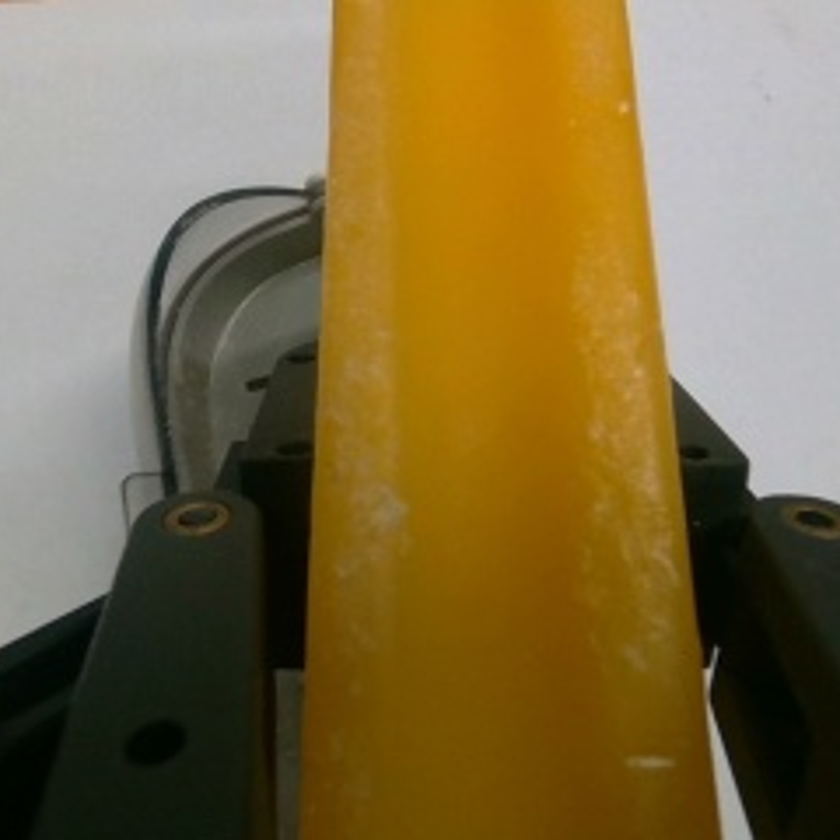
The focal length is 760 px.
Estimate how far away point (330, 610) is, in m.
0.071
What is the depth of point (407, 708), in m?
0.068
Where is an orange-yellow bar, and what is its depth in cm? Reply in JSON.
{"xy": [502, 673], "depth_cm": 6.8}
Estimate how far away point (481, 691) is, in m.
0.068
